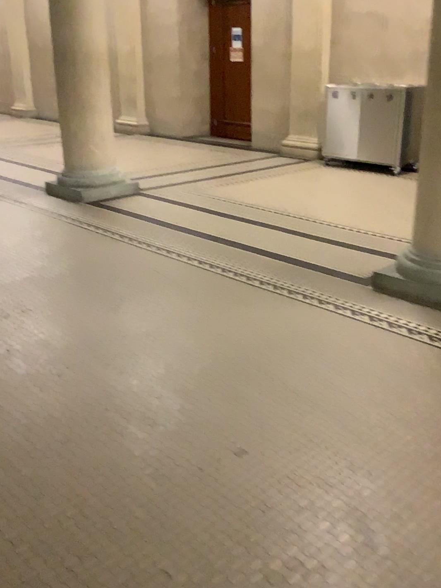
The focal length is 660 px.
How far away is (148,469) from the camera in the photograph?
8.00ft

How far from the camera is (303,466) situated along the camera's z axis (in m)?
2.44

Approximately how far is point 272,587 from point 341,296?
2483 millimetres

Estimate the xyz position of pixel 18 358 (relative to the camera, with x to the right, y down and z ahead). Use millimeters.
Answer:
(-1020, 323, 3360)

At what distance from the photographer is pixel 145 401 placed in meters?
2.92

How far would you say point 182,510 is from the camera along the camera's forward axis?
2.23m

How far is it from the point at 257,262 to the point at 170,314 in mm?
1145

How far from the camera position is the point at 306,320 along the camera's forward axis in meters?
3.78

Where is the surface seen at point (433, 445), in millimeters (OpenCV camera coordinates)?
(831, 587, 2560)

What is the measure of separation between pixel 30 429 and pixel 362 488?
1.34 meters

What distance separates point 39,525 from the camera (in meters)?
2.17

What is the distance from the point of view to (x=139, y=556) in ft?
6.67

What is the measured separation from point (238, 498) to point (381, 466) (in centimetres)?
56

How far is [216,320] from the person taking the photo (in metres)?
3.78

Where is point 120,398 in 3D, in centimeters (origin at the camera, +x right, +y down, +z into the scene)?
(-44, 46, 295)

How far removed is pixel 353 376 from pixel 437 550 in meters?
1.15

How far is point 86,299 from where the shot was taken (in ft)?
13.4
